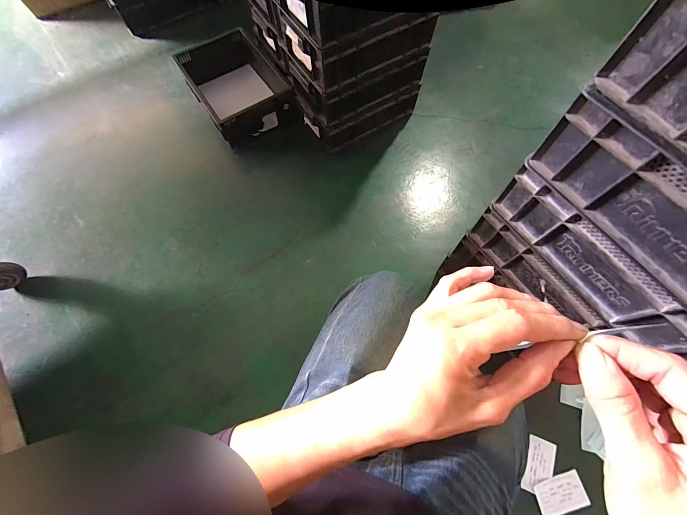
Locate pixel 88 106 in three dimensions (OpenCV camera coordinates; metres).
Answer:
(-0.875, -0.518, 1.046)

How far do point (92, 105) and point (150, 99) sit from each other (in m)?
0.192

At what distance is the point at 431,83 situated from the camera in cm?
107.1

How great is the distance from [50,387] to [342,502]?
847mm

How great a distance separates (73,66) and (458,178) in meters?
1.438

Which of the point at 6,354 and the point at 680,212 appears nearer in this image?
the point at 680,212

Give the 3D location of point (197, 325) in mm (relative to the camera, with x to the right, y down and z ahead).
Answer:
(-372, 173, 778)

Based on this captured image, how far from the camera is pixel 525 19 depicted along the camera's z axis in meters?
1.189

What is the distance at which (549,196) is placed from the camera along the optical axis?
1.353 feet

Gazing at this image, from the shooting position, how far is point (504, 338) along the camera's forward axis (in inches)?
6.26

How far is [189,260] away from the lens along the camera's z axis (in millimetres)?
834

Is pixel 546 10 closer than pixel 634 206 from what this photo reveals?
No

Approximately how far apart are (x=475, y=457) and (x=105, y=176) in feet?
3.897

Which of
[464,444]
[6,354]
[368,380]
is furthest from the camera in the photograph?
[6,354]

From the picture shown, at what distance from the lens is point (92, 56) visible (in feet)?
3.747

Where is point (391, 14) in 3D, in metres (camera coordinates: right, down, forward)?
(0.109, -0.550, 0.691)

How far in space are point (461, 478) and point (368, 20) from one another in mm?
867

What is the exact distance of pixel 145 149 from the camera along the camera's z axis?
0.987 metres

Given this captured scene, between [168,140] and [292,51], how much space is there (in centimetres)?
51.3

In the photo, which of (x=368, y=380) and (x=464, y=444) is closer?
(x=368, y=380)

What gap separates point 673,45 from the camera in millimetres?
245

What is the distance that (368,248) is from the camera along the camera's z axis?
0.843m

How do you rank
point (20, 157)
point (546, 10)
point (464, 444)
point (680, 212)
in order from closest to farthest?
point (680, 212) < point (464, 444) < point (20, 157) < point (546, 10)
